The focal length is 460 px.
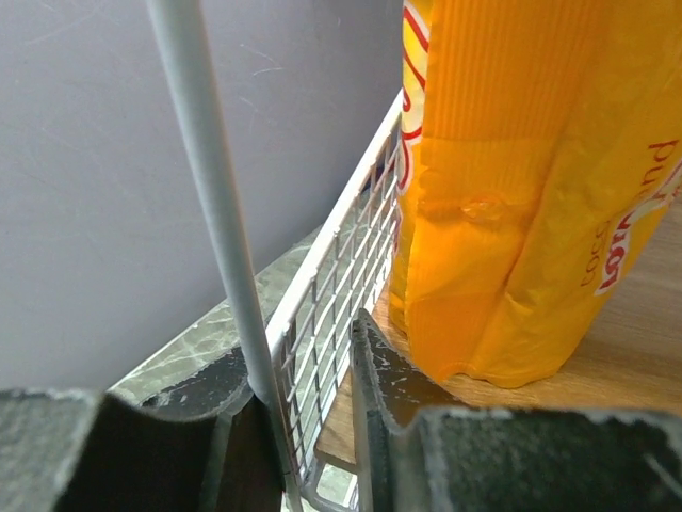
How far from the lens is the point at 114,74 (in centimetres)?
32.3

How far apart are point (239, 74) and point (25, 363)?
302 mm

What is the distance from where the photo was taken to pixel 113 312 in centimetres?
42.1

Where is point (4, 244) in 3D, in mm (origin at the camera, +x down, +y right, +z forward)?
(-8, -235, 321)

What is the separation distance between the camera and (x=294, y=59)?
1.454 ft

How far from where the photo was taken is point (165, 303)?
1.521ft

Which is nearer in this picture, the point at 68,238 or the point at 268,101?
the point at 68,238

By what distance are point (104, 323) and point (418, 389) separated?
1.356 feet

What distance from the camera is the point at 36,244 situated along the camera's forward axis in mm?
338

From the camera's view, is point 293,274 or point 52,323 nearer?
point 52,323

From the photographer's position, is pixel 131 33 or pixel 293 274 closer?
pixel 131 33

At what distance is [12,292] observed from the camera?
13.43 inches

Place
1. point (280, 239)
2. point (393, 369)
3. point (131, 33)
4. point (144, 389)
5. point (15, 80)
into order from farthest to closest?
point (280, 239) → point (144, 389) → point (131, 33) → point (15, 80) → point (393, 369)

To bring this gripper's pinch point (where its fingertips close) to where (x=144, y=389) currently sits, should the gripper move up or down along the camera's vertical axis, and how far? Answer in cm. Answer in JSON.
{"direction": "down", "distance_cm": 10.1}

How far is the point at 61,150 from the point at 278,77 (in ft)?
0.674

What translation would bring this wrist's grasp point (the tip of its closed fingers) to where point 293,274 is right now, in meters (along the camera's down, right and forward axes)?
(0.002, -0.047, 0.355)

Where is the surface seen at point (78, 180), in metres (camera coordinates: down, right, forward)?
(-0.055, -0.194, 0.339)

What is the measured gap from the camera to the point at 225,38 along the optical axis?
0.377 meters

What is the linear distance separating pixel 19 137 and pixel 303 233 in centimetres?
33.1

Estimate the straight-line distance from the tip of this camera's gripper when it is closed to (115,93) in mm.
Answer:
275

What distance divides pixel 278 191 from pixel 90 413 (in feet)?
1.611

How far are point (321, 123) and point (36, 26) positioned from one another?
0.290 metres

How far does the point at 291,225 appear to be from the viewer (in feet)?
1.833

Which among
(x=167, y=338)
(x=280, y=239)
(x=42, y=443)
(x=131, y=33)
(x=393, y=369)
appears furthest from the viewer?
(x=280, y=239)

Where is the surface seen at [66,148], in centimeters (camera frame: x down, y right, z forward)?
(-7.5, -19.3, 32.3)

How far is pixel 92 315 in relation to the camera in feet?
1.330

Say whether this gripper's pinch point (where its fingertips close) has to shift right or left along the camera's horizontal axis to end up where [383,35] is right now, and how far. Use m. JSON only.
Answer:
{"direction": "right", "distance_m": 0.052}
